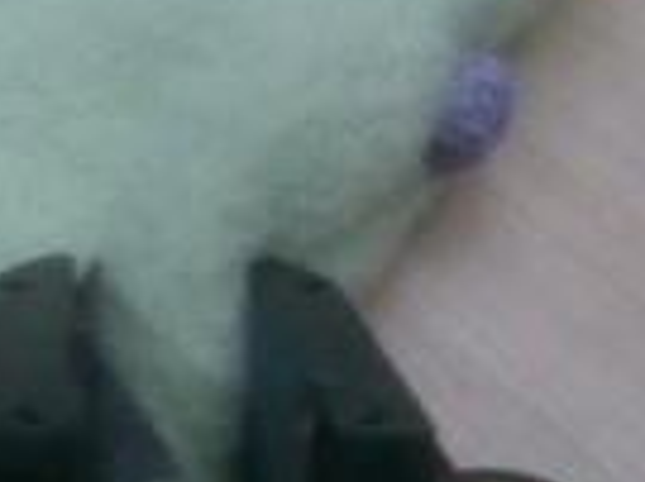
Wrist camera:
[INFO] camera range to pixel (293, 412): 8 centimeters.
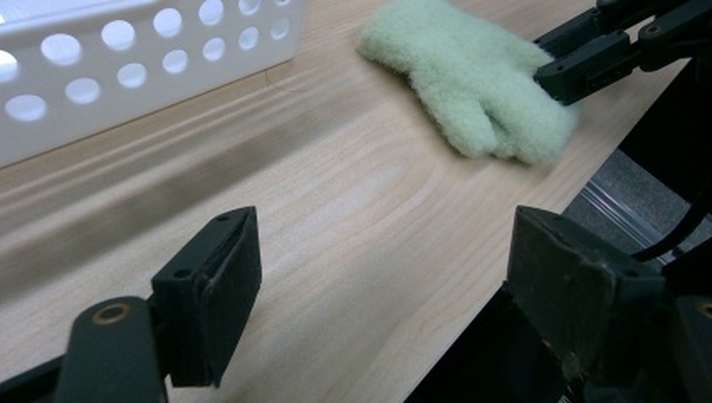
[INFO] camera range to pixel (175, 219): 12 centimeters.
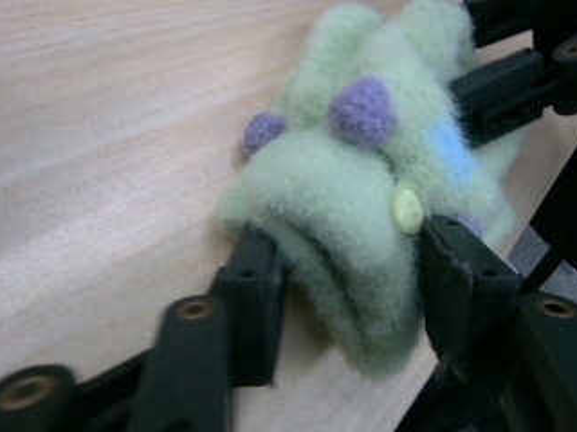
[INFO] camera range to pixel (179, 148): 11 centimeters.
